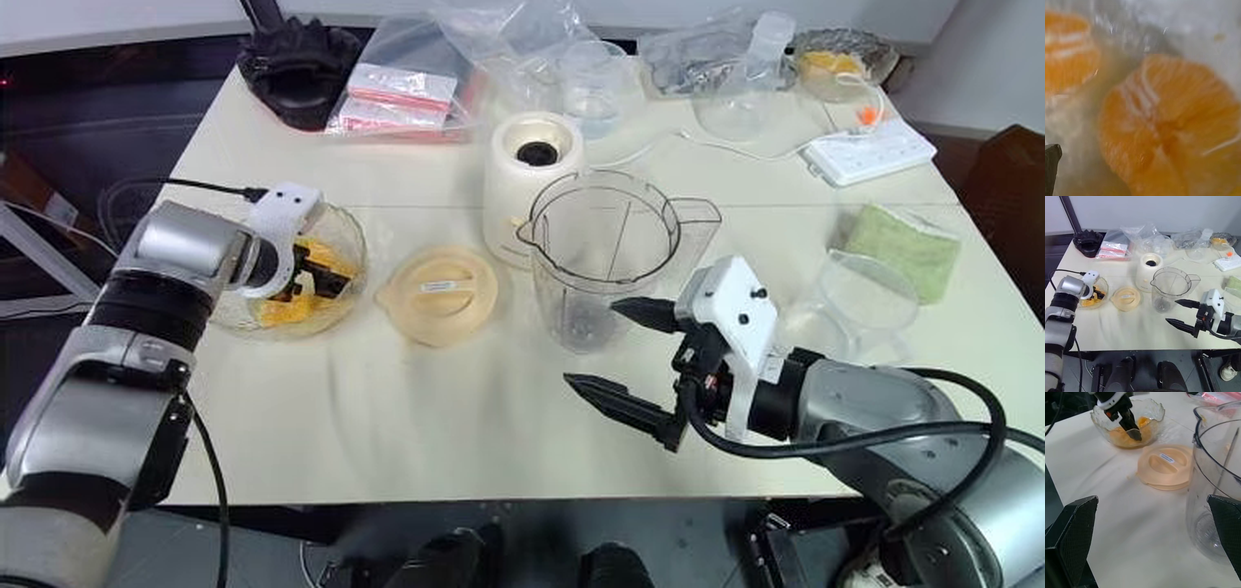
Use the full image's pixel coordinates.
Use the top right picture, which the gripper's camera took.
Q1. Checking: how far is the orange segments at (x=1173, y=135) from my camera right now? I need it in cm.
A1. 9.6 cm

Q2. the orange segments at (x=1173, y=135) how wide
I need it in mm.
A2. 50 mm

